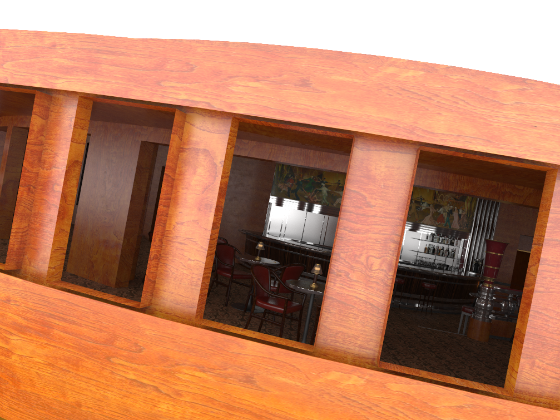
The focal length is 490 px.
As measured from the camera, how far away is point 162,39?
6.83 metres

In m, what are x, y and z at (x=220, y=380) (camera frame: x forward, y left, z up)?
(3.27, 0.40, -1.14)

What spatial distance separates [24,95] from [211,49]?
3650 millimetres

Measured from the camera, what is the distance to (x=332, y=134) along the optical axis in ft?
11.0

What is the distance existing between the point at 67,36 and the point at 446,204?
13298 mm

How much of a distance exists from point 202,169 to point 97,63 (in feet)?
3.60

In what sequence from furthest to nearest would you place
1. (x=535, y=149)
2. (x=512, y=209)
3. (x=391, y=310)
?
1. (x=512, y=209)
2. (x=391, y=310)
3. (x=535, y=149)

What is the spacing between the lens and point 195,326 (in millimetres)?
3550

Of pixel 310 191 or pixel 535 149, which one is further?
pixel 310 191

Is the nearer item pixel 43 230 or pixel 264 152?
pixel 43 230

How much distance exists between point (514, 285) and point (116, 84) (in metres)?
18.1

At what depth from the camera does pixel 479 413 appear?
3.00 m

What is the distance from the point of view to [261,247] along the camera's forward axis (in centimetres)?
700

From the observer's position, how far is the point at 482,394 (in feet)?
10.5

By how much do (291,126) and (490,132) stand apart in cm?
125

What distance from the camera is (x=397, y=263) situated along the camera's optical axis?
10.4 feet

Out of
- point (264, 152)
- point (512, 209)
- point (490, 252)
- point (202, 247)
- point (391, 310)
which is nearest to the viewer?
point (202, 247)

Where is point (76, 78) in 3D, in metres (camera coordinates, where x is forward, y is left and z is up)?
(3.68, 1.51, 0.97)

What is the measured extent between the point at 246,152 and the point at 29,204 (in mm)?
2756

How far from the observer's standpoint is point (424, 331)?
25.5ft

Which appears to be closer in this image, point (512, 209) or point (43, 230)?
point (43, 230)

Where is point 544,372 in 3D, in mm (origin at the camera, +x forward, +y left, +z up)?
(3183, -1716, -1058)

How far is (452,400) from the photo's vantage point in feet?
9.91
